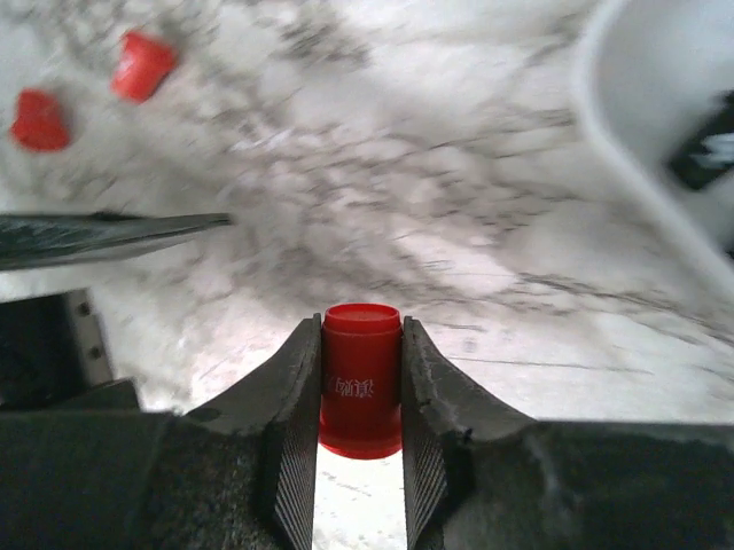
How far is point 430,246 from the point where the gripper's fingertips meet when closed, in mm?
138

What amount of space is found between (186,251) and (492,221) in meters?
0.217

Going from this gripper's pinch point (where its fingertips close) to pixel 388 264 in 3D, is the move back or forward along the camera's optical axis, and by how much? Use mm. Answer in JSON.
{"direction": "forward", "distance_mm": 134}

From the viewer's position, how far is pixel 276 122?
0.306 meters

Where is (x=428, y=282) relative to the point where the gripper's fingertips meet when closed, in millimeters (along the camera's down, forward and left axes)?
(-15, 127, -42)

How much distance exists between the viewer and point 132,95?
321 mm

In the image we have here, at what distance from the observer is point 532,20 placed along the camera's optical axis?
255 mm

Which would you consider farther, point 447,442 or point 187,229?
point 187,229

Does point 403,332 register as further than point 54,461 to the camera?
Yes

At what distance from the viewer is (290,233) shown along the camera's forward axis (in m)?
0.303

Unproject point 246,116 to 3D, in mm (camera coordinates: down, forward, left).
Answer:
(-113, 313, 86)

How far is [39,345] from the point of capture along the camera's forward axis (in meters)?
0.188

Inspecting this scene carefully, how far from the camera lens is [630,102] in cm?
23.6

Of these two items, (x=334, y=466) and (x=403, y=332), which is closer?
(x=403, y=332)

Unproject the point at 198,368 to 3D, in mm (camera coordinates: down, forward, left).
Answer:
(66, 328, 125)

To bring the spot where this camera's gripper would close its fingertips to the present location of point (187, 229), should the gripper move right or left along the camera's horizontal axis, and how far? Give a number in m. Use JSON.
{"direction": "left", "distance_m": 0.061}

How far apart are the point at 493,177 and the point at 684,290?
117 millimetres

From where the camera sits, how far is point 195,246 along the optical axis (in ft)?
1.073

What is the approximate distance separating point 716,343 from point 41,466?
284 millimetres

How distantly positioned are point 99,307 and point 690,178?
403mm

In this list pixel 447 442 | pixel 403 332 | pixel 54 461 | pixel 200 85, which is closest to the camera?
pixel 54 461

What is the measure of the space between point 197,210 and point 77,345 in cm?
15.4

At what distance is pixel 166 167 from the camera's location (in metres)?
0.334

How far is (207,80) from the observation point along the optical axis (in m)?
0.322

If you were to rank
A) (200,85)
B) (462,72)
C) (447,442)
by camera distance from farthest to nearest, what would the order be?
(200,85)
(462,72)
(447,442)

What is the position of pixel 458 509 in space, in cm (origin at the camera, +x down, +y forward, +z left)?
(3.1, 6.1, -1.2)

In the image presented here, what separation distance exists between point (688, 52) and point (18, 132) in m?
0.444
